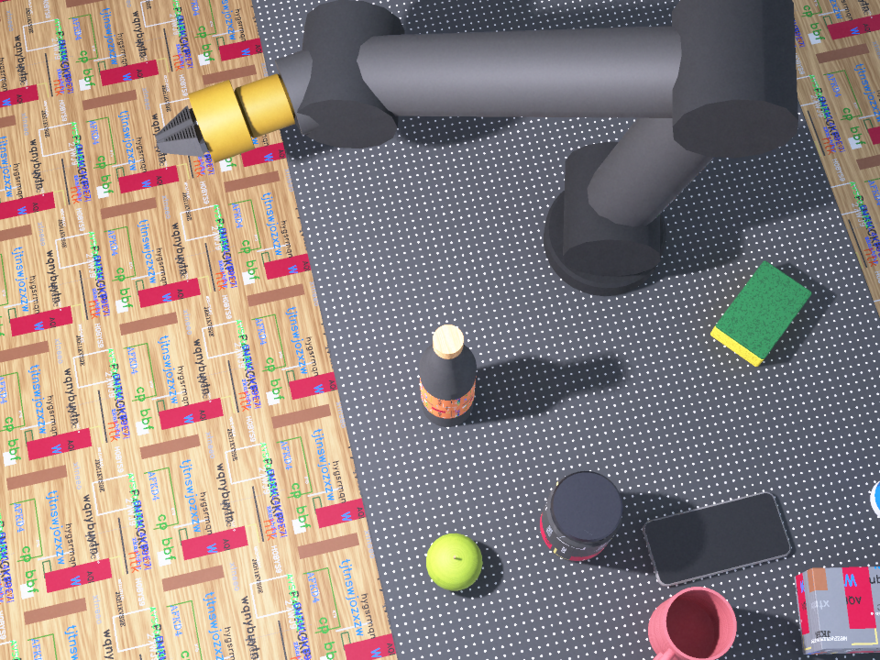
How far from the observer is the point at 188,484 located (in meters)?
2.073

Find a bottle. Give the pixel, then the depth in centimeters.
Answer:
[447, 378], 126.3 centimeters

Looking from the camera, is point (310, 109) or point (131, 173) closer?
point (310, 109)

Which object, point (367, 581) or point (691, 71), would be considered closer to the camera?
point (691, 71)

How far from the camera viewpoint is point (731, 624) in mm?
1261

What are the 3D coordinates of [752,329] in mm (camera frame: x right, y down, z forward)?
(356, -1, 1416)

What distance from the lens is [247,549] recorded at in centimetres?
203.8

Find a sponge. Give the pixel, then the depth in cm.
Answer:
[761, 313], 142.2 cm

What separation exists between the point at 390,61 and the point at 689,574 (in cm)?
63.6

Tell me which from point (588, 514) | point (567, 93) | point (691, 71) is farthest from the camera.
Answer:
point (588, 514)

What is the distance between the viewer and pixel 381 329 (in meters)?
1.454

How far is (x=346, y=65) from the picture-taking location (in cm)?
127.0

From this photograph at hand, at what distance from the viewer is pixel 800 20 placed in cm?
235.4

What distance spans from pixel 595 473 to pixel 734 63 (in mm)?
444

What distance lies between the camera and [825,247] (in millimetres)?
1486

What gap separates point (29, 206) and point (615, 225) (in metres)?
1.296

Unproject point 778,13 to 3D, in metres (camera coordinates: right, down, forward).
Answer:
(0.293, -0.274, 1.074)

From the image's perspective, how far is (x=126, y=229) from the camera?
7.285ft

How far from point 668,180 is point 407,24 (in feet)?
1.666
